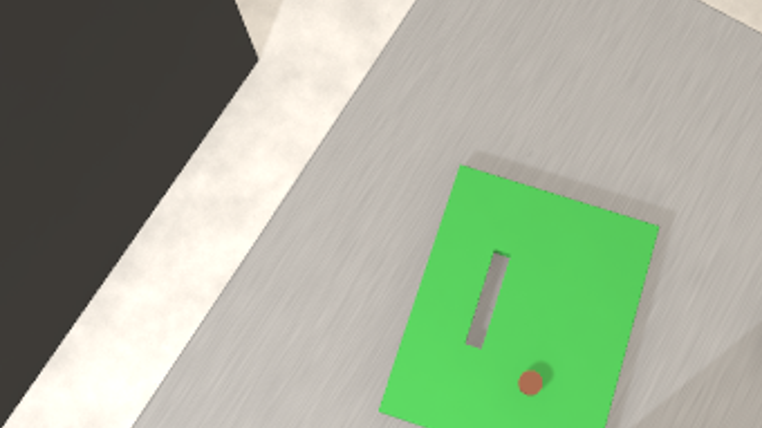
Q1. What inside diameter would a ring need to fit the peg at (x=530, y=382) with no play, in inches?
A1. 0.6 inches

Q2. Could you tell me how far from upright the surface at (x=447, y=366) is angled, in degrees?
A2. 90°

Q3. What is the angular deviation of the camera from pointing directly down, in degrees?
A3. 14°

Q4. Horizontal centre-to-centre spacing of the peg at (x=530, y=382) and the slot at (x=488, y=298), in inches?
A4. 2.2 inches

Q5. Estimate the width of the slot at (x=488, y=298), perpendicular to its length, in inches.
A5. 0.4 inches

